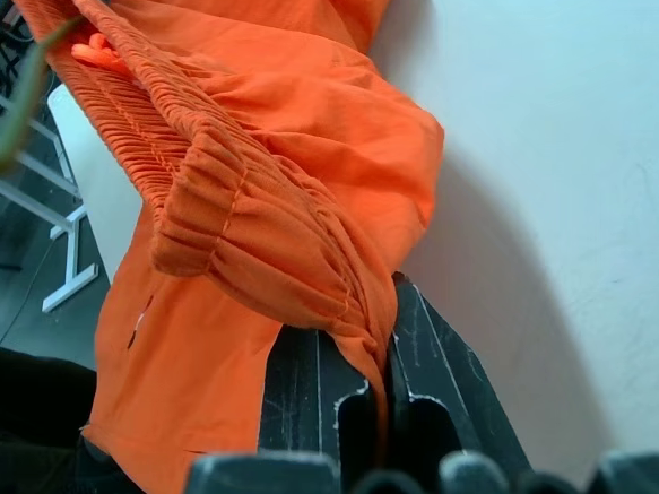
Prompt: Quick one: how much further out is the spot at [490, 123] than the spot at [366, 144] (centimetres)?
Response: 11 centimeters

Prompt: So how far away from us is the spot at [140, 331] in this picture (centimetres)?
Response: 22 centimeters

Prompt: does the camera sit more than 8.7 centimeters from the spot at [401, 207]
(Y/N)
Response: Y

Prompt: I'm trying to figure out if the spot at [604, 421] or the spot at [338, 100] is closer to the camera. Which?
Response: The spot at [338, 100]

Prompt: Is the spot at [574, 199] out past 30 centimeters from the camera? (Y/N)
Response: N

